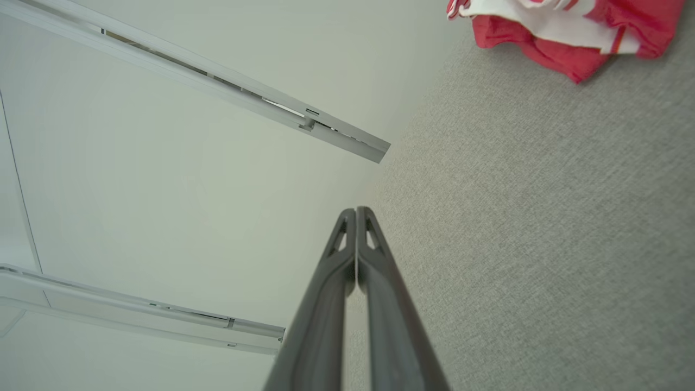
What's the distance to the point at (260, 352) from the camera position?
120.3 centimeters

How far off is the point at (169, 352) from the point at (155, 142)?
95.5 centimeters

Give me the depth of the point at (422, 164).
30.7 centimeters

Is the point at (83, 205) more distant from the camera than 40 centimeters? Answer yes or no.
yes

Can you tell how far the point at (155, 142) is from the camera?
74.6 centimeters

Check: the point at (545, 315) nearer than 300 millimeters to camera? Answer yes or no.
yes

